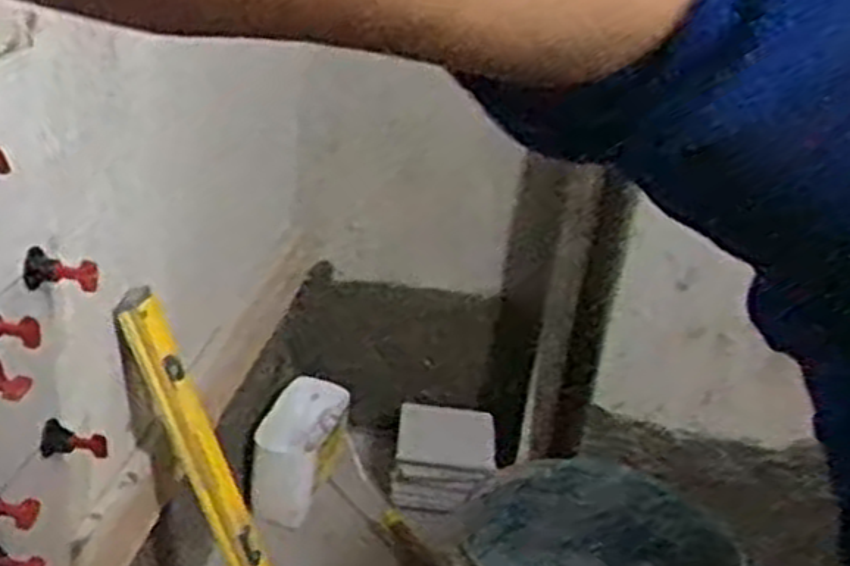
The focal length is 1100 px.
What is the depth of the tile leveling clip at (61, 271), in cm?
80.0
